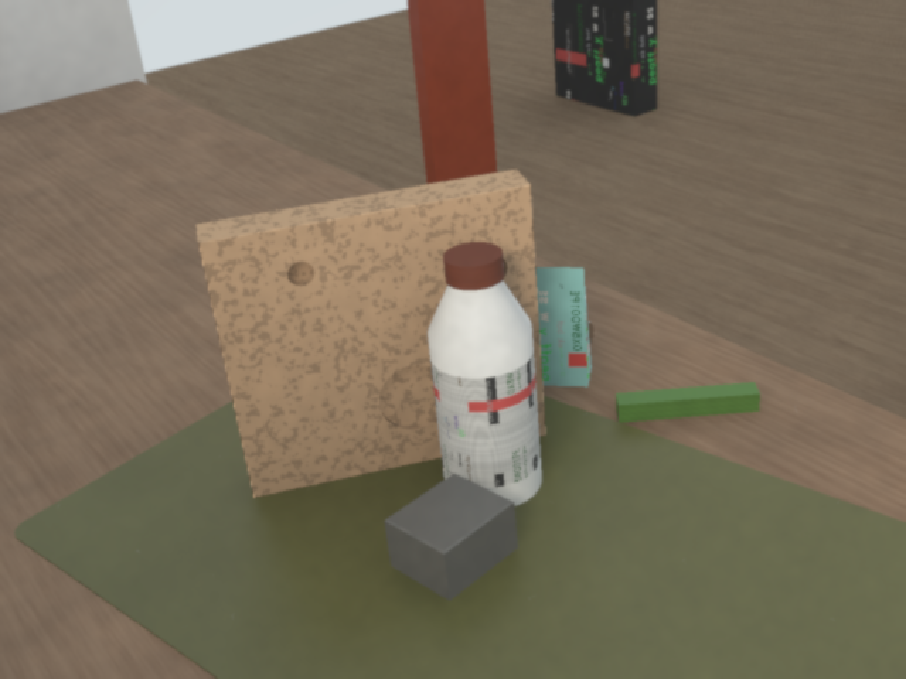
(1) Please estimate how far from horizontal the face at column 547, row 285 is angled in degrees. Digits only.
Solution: 90
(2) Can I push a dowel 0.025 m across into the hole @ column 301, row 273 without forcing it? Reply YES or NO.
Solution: NO
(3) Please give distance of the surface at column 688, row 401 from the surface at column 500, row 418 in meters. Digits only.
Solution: 0.141
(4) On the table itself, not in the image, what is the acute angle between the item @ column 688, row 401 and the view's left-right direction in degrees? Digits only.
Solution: 0
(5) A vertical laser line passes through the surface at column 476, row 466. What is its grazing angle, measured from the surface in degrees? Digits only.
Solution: 0
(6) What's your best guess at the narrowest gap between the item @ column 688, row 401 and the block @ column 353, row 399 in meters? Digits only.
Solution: 0.045
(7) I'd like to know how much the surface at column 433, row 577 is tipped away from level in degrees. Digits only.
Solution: 90
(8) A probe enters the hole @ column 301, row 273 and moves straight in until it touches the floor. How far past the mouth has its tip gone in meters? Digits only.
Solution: 0.007
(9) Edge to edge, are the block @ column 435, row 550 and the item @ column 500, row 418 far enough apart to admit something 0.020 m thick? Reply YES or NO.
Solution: NO
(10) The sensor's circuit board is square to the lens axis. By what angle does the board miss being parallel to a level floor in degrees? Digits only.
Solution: 62
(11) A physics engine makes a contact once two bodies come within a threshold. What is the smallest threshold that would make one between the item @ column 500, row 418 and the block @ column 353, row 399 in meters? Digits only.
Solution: 0.005
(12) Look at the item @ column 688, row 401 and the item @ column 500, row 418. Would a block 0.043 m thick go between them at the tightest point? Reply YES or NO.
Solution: YES
